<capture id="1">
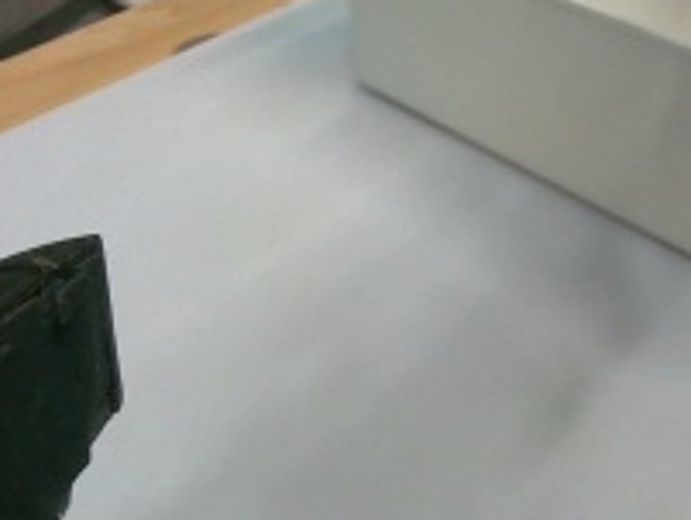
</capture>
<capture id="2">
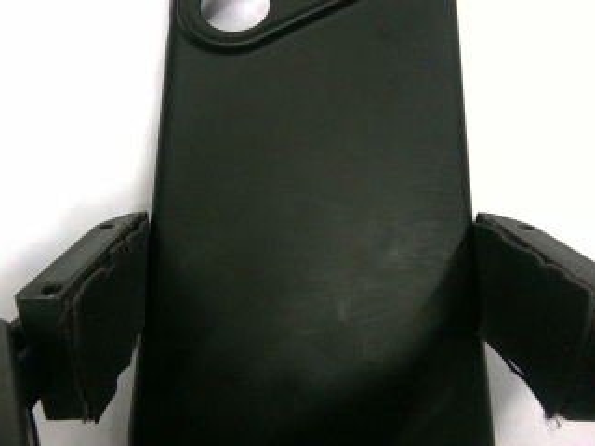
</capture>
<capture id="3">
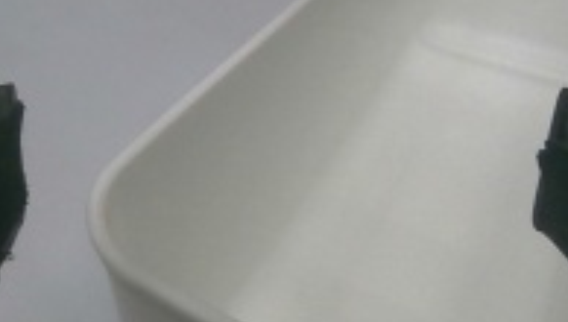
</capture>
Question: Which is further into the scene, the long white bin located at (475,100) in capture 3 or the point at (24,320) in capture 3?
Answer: The long white bin located at (475,100) in capture 3

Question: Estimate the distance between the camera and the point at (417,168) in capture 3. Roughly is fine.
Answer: 27 centimeters

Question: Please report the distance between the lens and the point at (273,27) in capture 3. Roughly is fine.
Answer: 17 centimeters

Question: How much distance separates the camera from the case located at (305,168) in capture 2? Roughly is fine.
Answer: 9 centimeters

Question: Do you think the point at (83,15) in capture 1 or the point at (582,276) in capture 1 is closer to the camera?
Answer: The point at (582,276) in capture 1

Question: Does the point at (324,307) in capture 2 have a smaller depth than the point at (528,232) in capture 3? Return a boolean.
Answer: True

